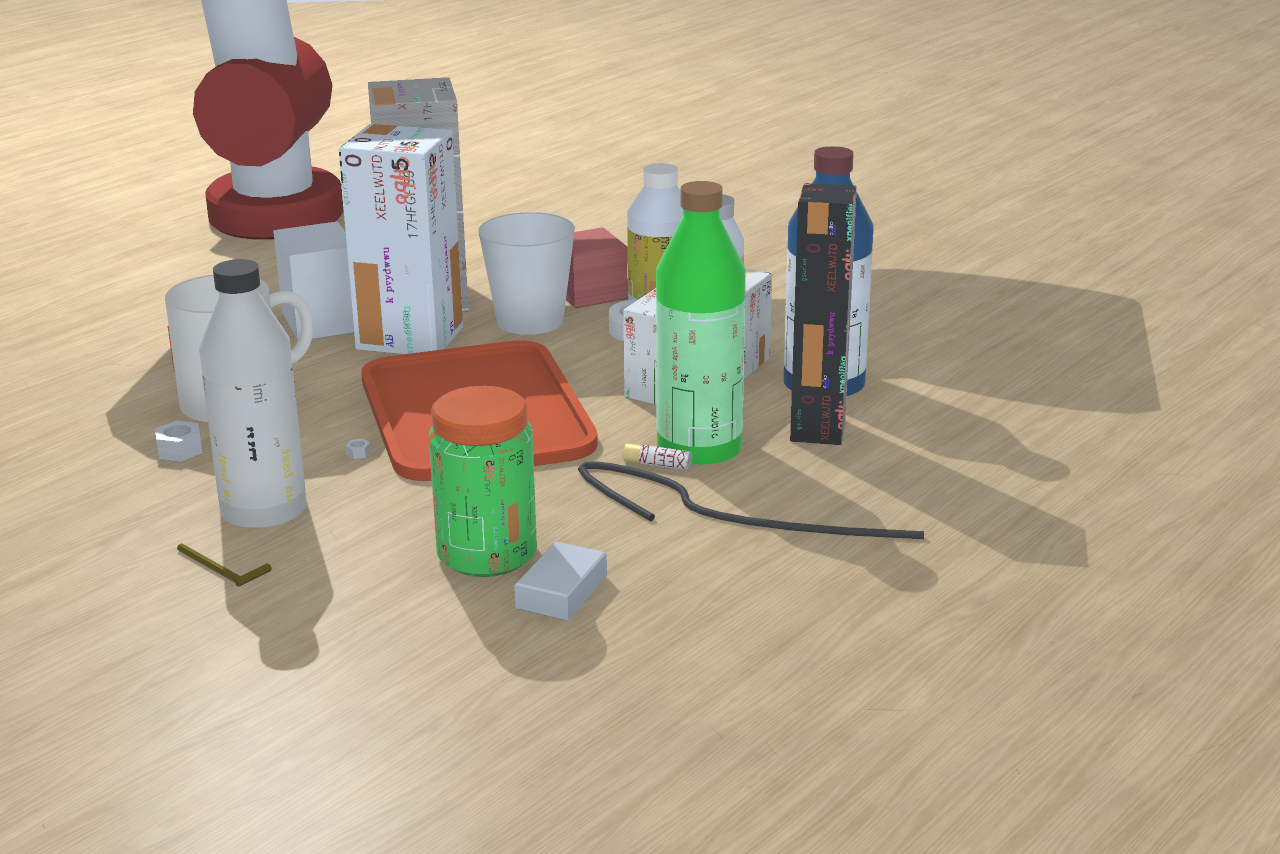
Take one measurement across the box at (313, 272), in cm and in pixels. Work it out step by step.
True span ≈ 9.9 cm
Edges: (308, 225), (320, 337)
Span in pixels = √((320 - 308)² + (337 - 225)²) = 113 px
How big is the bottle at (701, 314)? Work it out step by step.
True span ≈ 21.2 cm
Edges: (701, 181), (701, 464)
Span in pixels = 464 - 181 = 283 px
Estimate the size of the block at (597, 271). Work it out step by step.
True span ≈ 7.0 cm
Edges: (597, 228), (597, 304)
Span in pixels = 304 - 228 = 76 px
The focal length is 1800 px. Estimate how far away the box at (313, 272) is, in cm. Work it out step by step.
Distance from the camera = focal length · true span / span in pixels = 1800 · 9.9 / 113 = 157.7 cm
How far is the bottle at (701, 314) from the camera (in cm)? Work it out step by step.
Distance from the camera = focal length · true span / span in pixels = 1800 · 21.2 / 283 = 134.8 cm
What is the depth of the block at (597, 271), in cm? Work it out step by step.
Distance from the camera = focal length · true span / span in pixels = 1800 · 7.0 / 76 = 165.8 cm
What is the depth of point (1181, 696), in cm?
107.7
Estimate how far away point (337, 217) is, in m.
1.81
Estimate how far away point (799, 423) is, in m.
1.37
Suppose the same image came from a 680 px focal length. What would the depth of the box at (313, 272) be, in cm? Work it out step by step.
Distance from the camera = focal length · true span / span in pixels = 680 · 9.9 / 113 = 59.6 cm
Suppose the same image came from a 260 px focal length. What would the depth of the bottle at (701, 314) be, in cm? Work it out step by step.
Distance from the camera = focal length · true span / span in pixels = 260 · 21.2 / 283 = 19.5 cm
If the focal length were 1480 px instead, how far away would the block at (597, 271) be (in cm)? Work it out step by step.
Distance from the camera = focal length · true span / span in pixels = 1480 · 7.0 / 76 = 136.3 cm
